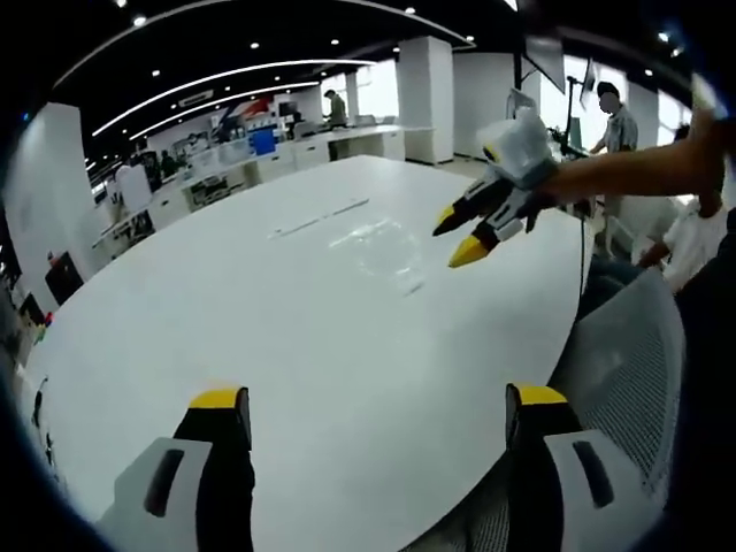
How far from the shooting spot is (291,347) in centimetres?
29.8

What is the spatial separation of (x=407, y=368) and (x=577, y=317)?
0.293 metres

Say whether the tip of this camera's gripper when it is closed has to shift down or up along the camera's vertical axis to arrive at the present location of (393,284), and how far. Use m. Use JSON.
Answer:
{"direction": "up", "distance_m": 0.040}

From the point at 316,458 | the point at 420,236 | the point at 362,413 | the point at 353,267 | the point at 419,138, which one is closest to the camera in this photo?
the point at 316,458

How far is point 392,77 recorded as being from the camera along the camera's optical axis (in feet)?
13.192

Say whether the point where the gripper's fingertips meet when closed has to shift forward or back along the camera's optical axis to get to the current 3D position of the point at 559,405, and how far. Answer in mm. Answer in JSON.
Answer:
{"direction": "back", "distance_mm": 62}

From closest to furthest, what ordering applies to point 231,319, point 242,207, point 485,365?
1. point 485,365
2. point 231,319
3. point 242,207

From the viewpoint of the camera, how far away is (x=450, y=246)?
46.5 cm

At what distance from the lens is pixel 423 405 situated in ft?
0.752

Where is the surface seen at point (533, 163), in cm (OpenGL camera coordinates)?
(16.6, 12.1, -19.8)

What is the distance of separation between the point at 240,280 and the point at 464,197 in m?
0.410

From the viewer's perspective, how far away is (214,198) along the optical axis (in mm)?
3496

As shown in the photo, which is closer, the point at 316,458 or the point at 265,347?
the point at 316,458

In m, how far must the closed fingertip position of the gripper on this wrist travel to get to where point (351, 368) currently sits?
0.160

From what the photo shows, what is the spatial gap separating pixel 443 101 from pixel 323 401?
4.846 m

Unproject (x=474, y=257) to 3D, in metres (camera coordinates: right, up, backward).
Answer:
(0.115, 0.025, -0.269)

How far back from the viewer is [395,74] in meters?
3.610

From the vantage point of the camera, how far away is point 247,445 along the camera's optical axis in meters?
0.068

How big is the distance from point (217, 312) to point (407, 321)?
315mm

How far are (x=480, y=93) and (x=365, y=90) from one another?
2870 millimetres

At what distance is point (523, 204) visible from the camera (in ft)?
0.754

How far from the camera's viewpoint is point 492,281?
376mm

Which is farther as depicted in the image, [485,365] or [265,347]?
[265,347]

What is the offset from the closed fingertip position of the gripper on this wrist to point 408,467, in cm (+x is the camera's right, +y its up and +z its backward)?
(3.4, -12.7, -5.3)

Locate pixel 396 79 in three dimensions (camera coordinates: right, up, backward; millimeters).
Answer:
(409, 3940, -3671)

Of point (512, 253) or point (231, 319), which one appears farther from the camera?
point (512, 253)

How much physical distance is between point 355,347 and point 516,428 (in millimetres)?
249
